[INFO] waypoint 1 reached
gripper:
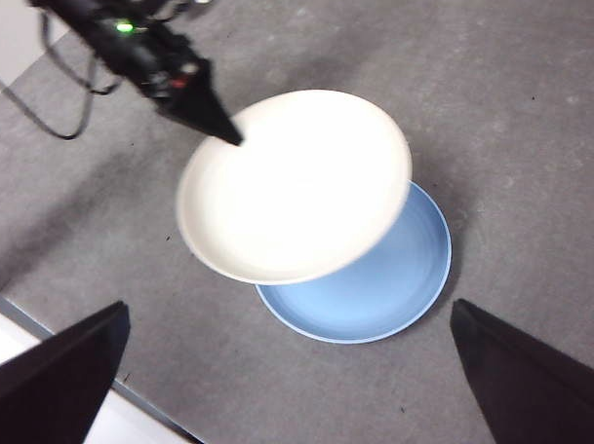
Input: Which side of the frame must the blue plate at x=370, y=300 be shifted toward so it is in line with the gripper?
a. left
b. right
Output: a
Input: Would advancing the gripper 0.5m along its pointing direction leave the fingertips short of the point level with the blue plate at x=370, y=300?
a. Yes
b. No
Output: b
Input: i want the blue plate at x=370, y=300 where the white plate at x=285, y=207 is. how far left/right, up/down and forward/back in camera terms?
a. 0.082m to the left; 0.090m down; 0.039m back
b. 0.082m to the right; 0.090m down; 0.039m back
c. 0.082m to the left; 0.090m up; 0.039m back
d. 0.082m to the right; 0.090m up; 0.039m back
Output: c
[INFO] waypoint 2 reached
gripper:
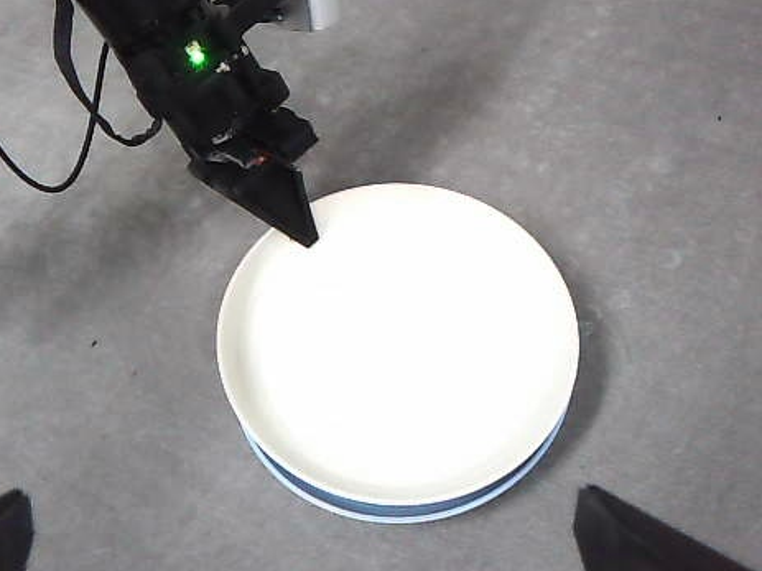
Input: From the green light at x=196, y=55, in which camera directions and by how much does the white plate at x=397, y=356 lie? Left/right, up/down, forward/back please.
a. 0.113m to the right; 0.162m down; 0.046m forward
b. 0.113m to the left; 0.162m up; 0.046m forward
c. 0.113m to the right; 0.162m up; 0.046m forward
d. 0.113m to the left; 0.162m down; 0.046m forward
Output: a
